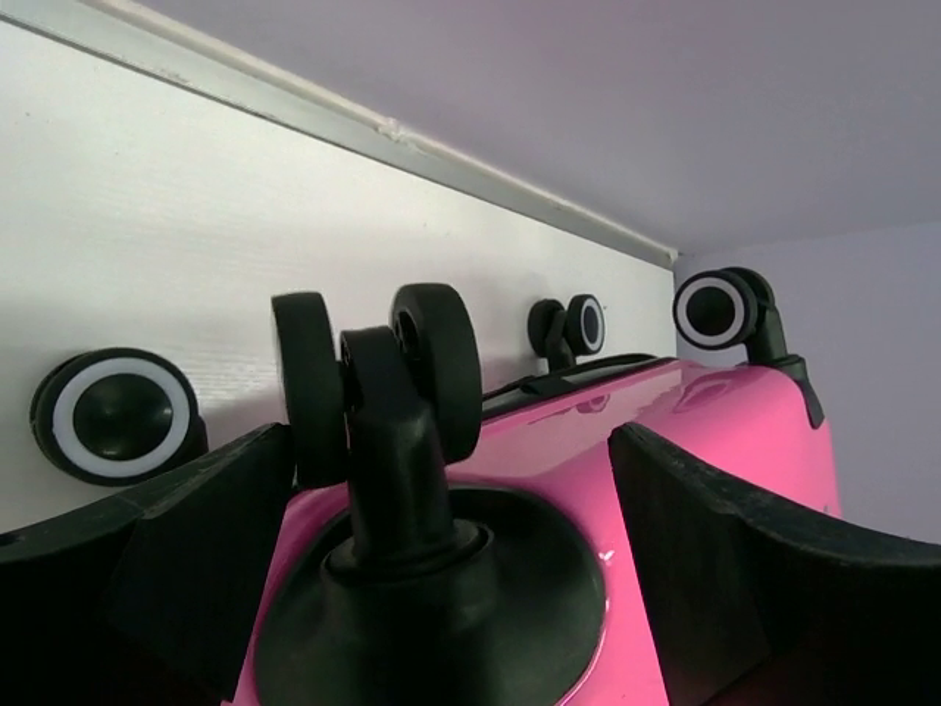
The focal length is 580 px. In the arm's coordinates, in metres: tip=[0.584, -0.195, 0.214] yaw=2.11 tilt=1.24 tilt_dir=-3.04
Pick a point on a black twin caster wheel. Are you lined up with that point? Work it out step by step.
Black twin caster wheel: at (563, 334)
Spot straight below the gripper: (450, 418)
Error right in the image ~ 0.306 m
Error up in the image ~ 0.079 m
Image right, in the arm's axes = (cos(yaw), sin(yaw)) = (cos(2.11), sin(2.11)) = (-0.513, 0.858)
Image up, in the arm's axes = (-sin(yaw), cos(yaw)) = (-0.858, -0.513)
Move = error right * image right + error up * image up = 0.306 * (-0.513, 0.858) + 0.079 * (-0.858, -0.513) = (-0.225, 0.222) m
New position = tip + move = (0.584, -0.195) + (-0.225, 0.222) = (0.359, 0.027) m
Length of the move = sqrt((-0.225)**2 + 0.222**2) = 0.316 m
Lined up (within 0.02 m)? 0.316 >= 0.02, so no
